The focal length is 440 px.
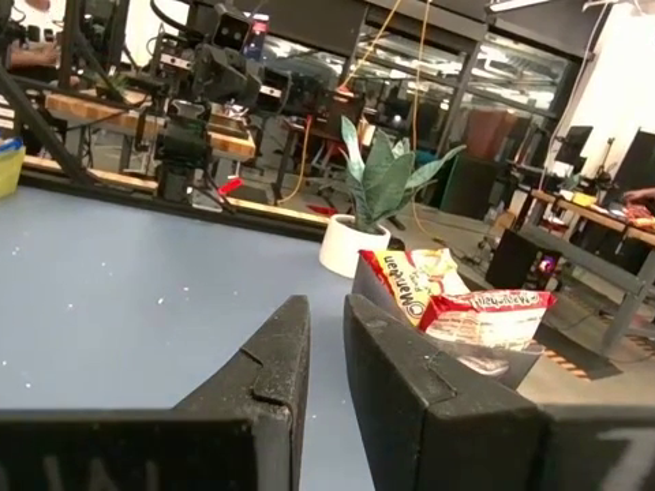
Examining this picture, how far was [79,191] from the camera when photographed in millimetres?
653

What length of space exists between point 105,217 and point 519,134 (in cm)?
515.3

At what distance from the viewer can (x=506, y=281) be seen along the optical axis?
11.283 ft

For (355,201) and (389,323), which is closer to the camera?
(389,323)

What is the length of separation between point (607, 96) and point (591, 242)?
6.393 feet

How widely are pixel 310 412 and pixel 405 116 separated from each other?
15.401 feet

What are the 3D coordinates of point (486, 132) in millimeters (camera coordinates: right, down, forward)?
(1746, -1245, 5028)

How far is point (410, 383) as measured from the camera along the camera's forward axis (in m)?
0.066

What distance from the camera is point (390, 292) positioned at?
457 millimetres

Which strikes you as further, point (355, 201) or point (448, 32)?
point (448, 32)

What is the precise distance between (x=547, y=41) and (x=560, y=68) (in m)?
0.318

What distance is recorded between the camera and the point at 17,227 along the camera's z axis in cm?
50.1

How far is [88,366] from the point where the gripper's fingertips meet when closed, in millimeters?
300

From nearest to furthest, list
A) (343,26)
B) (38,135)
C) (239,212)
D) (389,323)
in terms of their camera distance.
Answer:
1. (389,323)
2. (38,135)
3. (239,212)
4. (343,26)

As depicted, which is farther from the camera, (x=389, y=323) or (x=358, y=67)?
(x=358, y=67)

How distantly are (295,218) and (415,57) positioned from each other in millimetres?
4342

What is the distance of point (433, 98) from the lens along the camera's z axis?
4764mm

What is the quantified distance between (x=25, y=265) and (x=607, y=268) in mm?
3319

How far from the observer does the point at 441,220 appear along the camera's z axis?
209.58 inches

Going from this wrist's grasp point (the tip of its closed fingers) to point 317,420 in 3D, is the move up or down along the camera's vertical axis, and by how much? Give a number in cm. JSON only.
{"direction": "down", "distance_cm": 12.3}

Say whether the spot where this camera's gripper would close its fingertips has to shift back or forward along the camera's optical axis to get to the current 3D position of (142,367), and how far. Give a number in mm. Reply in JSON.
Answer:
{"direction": "forward", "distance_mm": 243}

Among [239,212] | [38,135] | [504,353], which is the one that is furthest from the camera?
[239,212]

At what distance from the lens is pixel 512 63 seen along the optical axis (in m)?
4.788

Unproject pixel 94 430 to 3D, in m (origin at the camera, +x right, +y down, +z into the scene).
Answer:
(-0.018, 0.014, 0.033)

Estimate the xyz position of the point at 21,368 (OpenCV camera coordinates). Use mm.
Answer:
(-224, 91, 307)

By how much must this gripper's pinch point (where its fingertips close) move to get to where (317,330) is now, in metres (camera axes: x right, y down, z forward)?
(-0.014, 0.076, 0.382)

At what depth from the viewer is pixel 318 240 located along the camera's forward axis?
78.2cm
